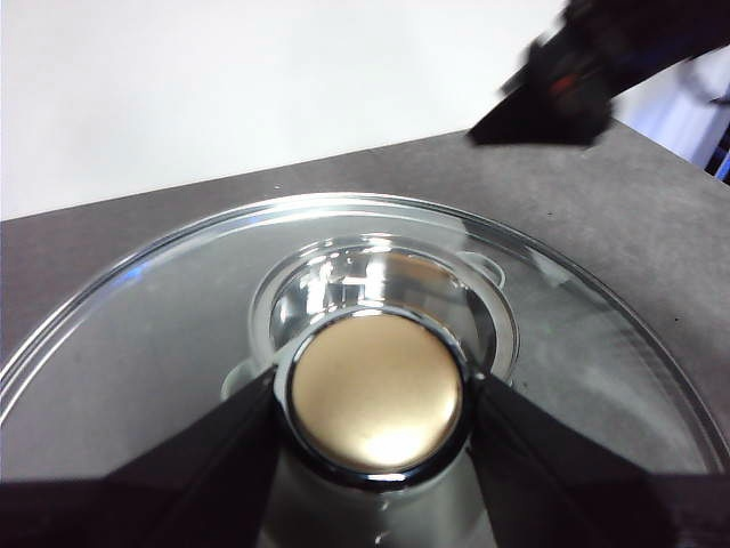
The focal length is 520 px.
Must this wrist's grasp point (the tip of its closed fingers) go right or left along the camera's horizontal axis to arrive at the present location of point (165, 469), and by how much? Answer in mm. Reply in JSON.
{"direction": "left", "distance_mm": 32}

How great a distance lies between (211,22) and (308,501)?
2.268ft

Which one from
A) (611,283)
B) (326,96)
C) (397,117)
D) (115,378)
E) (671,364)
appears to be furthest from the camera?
(397,117)

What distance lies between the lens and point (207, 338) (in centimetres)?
59.5

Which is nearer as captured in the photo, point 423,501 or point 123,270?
point 423,501

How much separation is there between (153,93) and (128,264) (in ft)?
1.879

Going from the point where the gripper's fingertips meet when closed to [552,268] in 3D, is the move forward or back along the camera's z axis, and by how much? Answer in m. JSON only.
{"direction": "forward", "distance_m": 0.115}

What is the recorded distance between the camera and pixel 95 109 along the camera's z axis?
0.674m

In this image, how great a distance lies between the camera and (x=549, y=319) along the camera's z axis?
2.143 ft

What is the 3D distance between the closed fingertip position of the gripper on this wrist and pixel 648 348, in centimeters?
12.9

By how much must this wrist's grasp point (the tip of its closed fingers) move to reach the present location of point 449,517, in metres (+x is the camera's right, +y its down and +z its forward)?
(0.020, 0.037, 0.003)

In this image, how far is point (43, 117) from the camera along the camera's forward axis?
653 millimetres

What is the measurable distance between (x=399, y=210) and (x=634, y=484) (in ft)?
0.706

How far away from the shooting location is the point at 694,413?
0.601 feet

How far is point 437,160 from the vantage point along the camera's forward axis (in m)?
0.928

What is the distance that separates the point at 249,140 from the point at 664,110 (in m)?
1.047

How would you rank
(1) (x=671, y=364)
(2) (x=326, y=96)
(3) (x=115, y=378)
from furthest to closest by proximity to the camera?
(2) (x=326, y=96) → (3) (x=115, y=378) → (1) (x=671, y=364)

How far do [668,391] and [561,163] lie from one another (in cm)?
82.4

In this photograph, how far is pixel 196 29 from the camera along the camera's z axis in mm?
662

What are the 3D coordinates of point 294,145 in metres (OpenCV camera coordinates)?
(-0.129, -0.213, 0.852)

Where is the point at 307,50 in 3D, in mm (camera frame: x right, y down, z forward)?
(-95, -323, 748)

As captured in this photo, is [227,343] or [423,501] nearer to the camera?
[423,501]

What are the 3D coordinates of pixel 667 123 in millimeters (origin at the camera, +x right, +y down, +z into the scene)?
(752, -386, 1330)

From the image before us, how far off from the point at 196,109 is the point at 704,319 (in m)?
0.742

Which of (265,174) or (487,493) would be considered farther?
(265,174)

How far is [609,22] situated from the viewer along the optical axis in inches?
12.37

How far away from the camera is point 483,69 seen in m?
0.914
